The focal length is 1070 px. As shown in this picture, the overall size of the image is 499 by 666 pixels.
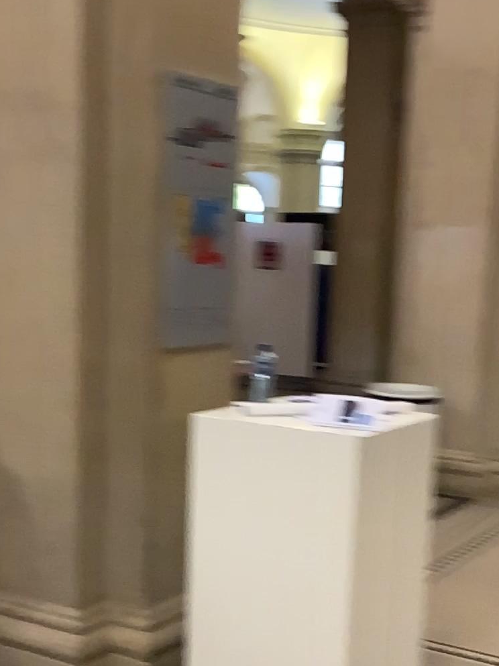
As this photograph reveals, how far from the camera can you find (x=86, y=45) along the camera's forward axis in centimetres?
354

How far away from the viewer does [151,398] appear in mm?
3653

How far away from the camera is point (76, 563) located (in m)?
3.62

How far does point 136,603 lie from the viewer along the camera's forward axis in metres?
3.64

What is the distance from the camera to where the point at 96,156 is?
11.7 ft

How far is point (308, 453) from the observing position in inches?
125

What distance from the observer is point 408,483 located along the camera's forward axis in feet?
11.0

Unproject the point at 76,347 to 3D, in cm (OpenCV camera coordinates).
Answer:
(-57, 5, 357)

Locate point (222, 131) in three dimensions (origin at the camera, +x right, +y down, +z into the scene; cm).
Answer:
(-9, -70, 383)

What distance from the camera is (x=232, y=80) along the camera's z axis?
3.87m

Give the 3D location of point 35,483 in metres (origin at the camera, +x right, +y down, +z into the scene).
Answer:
(-0.74, 0.52, 3.69)

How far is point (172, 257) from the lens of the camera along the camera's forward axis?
12.3ft

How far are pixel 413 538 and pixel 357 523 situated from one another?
1.23 feet
